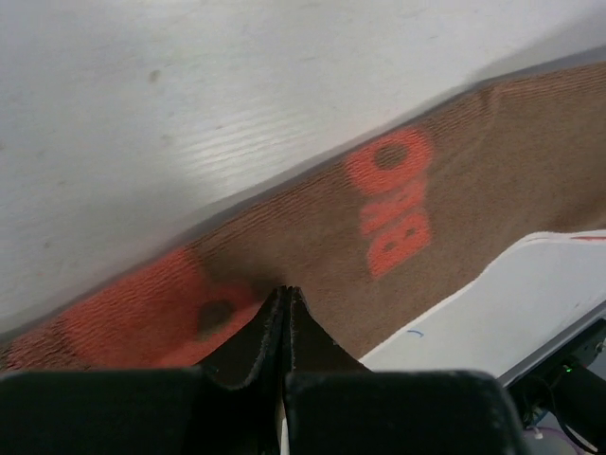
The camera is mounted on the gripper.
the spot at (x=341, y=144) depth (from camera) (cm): 15.0
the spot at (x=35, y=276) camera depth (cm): 11.3
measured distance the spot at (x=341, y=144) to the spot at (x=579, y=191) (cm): 19.4
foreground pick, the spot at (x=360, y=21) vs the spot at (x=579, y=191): spot at (x=360, y=21)
